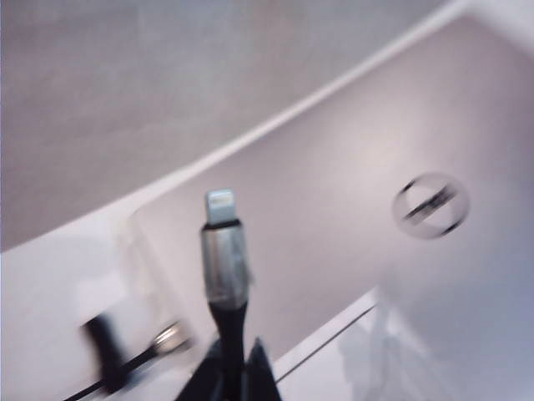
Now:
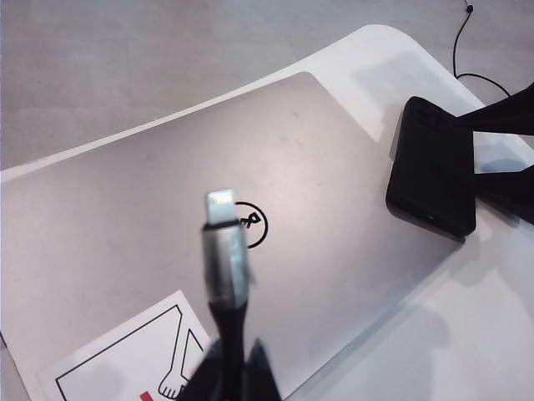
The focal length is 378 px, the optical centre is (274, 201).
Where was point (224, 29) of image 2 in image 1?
[313, 14]
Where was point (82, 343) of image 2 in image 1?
[282, 351]
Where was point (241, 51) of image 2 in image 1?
[334, 32]
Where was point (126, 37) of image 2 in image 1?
[222, 42]
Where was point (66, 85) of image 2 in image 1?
[176, 98]
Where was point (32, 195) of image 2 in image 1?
[202, 197]
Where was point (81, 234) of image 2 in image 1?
[256, 232]
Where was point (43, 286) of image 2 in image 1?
hidden
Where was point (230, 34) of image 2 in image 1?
[321, 17]
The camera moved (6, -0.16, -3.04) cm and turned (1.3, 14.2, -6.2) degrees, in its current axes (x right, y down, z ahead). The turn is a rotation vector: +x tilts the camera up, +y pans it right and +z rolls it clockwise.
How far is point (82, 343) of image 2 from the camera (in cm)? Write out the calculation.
Same point in image 1: (282, 351)
Lens distortion: small
With the camera's turn undone = (282, 351) rotated by (-1.3, -14.2, 6.2) degrees = (169, 361)
Parallax in x = 169 − 82 = 87 px
Pixels from centre = 169 − 274 = -105 px
Depth = (focal length × move right − pixels from centre × move ahead) ÷ parallax = (378 × 6 − (-105) × (-3.04)) ÷ 87 = (2268 − 319.2) ÷ 87 = 1948.8 ÷ 87 = 22.4 cm
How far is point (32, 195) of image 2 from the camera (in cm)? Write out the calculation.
Same point in image 1: (202, 197)
Lens distortion: small
With the camera's turn undone = (202, 197) rotated by (-1.3, -14.2, 6.2) degrees = (99, 192)
Parallax in x = 99 − 32 = 67 px
Pixels from centre = 99 − 274 = -175 px
Depth = (focal length × move right − pixels from centre × move ahead) ÷ parallax = (378 × 6 − (-175) × (-3.04)) ÷ 67 = (2268 − 532) ÷ 67 = 1736 ÷ 67 = 25.9 cm
